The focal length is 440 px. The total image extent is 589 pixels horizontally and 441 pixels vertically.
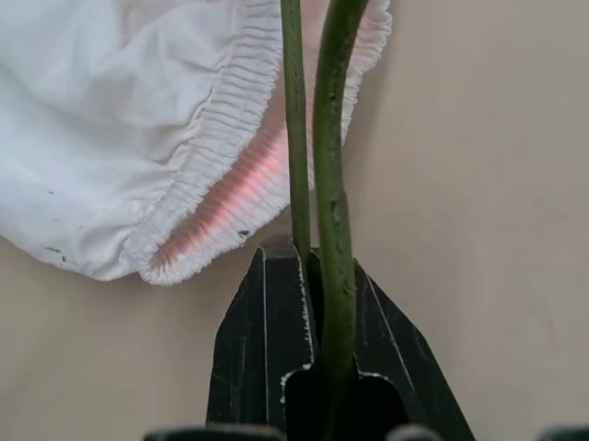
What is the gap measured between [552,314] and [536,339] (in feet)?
0.037

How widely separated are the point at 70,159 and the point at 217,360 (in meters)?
0.112

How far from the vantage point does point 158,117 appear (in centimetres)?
13.7

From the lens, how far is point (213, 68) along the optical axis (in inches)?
5.36

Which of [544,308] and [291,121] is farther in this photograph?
[544,308]

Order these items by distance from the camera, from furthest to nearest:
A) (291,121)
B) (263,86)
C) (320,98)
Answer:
(263,86) > (291,121) > (320,98)

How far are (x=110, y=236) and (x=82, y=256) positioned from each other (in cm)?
1.0

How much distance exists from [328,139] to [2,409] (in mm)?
146

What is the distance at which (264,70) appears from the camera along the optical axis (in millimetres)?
133

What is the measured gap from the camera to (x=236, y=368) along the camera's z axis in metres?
0.059

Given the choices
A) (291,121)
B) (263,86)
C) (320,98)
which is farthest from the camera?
(263,86)

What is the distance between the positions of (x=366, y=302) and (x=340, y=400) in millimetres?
15

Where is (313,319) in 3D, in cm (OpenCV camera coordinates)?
(0.3, 1.5, 6.6)

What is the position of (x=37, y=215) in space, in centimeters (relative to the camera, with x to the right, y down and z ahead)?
(-8.2, -0.2, 13.5)

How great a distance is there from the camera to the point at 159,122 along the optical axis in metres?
0.137

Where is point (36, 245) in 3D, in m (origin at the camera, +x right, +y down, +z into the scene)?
(-0.083, 0.008, 0.134)

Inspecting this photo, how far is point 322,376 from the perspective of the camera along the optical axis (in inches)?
2.38

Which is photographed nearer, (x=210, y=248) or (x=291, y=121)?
(x=291, y=121)

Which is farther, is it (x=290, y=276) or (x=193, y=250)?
(x=193, y=250)

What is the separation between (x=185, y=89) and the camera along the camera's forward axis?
137 mm

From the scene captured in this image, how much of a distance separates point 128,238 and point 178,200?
0.068 feet

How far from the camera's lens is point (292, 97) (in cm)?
8.8

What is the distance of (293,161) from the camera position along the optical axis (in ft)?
0.288
